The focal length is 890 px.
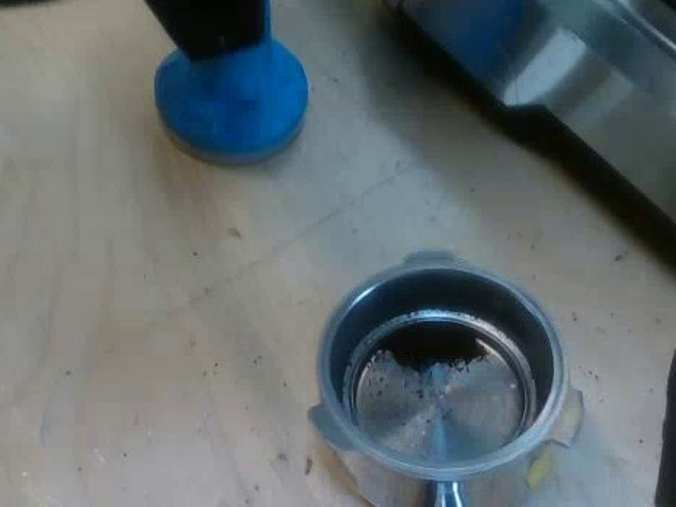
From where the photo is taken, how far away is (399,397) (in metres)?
0.233

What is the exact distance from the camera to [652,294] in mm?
273

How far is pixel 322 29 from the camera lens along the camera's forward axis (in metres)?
0.326

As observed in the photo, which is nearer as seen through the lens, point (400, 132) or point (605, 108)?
point (605, 108)

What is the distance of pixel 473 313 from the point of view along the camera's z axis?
0.775 ft

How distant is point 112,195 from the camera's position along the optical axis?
0.279 metres

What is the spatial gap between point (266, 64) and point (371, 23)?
0.066 meters

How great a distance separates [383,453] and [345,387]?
0.106ft

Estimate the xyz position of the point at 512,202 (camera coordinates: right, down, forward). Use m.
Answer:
(0.056, -0.016, 0.289)

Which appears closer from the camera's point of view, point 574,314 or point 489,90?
point 574,314

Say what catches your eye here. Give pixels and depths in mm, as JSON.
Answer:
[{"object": "metal holder", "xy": [445, 379], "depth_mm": 235}, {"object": "desk", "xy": [61, 327], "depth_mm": 253}, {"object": "espresso machine", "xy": [656, 51], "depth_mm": 252}]

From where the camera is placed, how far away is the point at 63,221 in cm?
27.3

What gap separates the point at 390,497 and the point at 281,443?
37mm

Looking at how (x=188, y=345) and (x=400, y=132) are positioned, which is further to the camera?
(x=400, y=132)

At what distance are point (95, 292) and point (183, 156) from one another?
57mm

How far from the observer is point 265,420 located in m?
0.242

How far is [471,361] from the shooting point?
0.236m

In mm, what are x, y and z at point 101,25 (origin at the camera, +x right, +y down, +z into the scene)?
(-85, -82, 320)
